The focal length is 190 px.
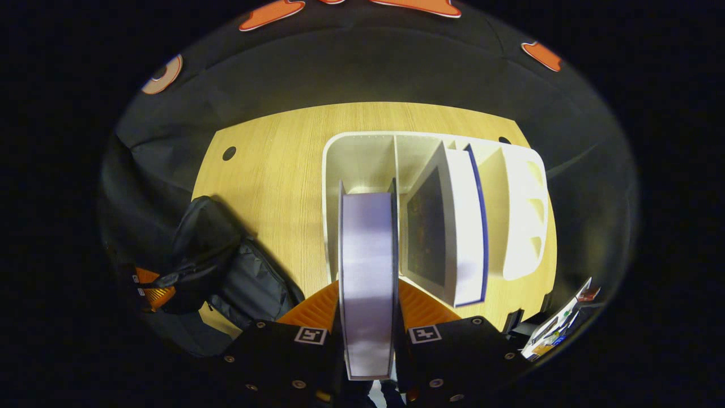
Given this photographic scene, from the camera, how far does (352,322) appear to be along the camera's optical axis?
94 millimetres

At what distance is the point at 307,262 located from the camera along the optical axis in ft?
1.13

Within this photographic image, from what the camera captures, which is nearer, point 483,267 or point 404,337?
point 404,337

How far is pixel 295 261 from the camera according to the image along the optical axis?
34.7 centimetres

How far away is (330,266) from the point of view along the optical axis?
0.692 ft

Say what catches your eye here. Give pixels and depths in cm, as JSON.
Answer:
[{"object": "cream plastic bookshelf", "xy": [362, 153], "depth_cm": 24.6}]

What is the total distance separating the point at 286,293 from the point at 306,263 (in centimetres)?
8.5

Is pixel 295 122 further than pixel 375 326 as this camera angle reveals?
Yes

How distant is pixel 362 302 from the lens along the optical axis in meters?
0.10

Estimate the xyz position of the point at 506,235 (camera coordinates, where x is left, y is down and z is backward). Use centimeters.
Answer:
(-20.3, 4.2, -20.0)

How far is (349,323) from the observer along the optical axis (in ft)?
0.31

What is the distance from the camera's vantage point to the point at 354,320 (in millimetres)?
95

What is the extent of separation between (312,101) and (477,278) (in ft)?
1.83

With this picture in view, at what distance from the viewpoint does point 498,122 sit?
42.5 cm

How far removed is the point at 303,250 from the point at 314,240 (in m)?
0.03

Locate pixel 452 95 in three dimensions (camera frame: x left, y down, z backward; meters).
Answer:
(-0.235, -0.345, -0.353)

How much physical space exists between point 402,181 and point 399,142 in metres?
0.13

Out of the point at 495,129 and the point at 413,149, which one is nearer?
the point at 413,149
